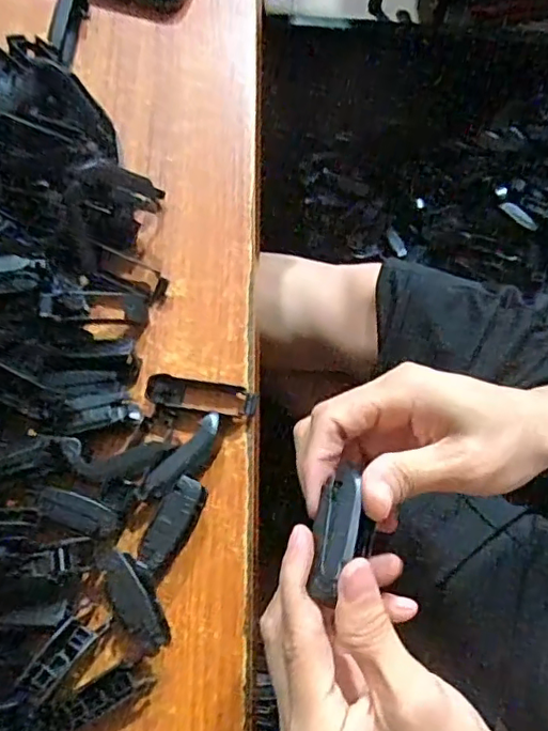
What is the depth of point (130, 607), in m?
0.28
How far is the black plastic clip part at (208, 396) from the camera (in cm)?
32.1
